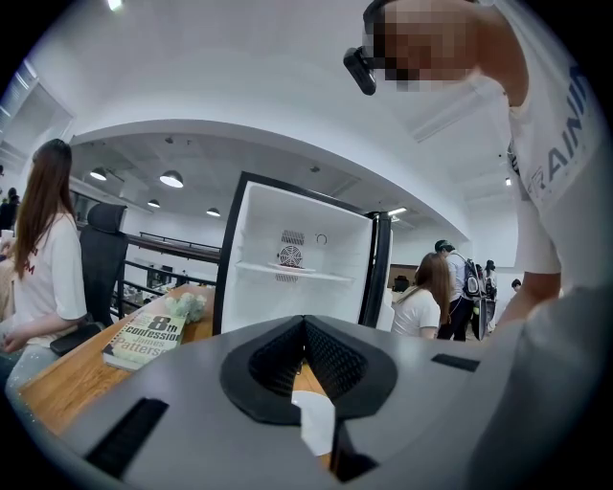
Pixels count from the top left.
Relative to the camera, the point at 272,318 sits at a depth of 19.7 inches.
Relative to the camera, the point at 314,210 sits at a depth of 15.8 inches.
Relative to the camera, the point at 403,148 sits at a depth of 69.8 inches.
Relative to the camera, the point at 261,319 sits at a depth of 19.0 inches.
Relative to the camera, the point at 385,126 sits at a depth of 65.1 inches.
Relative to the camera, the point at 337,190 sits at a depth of 138.0 inches.
